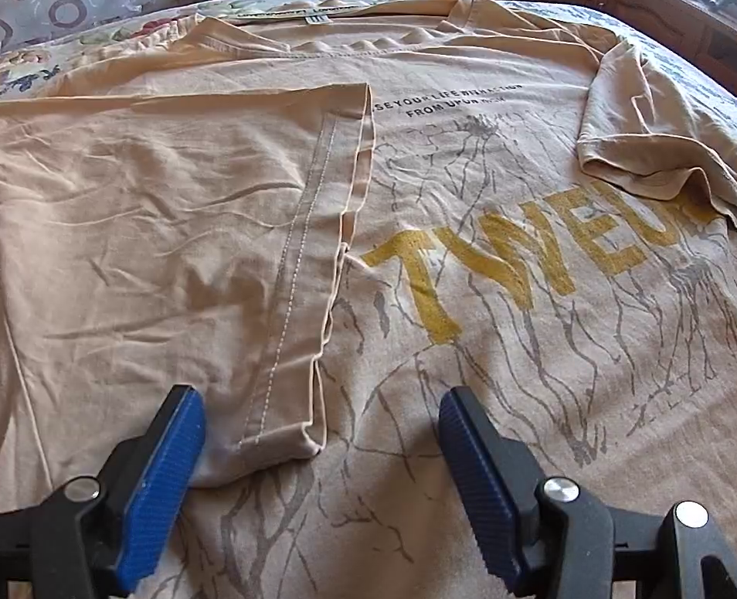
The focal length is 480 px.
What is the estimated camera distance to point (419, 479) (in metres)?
0.111

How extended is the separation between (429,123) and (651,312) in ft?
0.435

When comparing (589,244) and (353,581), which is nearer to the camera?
(353,581)

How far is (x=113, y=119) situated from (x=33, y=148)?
0.044m

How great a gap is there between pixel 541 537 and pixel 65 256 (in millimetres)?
166

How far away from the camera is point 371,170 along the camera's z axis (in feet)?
0.616

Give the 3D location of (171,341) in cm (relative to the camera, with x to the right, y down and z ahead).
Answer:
(-5.7, 1.3, 12.9)

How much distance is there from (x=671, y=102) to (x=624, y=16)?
1.269 metres

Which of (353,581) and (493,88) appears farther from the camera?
(493,88)

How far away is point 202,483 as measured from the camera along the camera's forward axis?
10.4 centimetres

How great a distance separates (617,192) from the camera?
0.191 m

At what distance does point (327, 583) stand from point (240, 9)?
1.305 meters

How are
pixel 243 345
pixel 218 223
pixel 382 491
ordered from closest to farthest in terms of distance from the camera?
pixel 382 491
pixel 243 345
pixel 218 223

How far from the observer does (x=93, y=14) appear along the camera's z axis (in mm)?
1404

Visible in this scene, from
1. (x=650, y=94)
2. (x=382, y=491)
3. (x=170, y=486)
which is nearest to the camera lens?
(x=170, y=486)

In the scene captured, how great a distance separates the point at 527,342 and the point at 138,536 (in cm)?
11.6

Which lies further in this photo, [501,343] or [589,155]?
[589,155]

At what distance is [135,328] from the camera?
13.0 cm

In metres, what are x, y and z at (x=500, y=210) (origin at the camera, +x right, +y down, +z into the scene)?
(0.051, -0.034, 0.177)

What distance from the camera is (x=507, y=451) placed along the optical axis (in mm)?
87

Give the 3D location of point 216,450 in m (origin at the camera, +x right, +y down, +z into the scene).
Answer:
(-0.036, 0.038, 0.108)

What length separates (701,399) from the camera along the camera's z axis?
0.128 m

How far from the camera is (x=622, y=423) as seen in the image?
124 mm
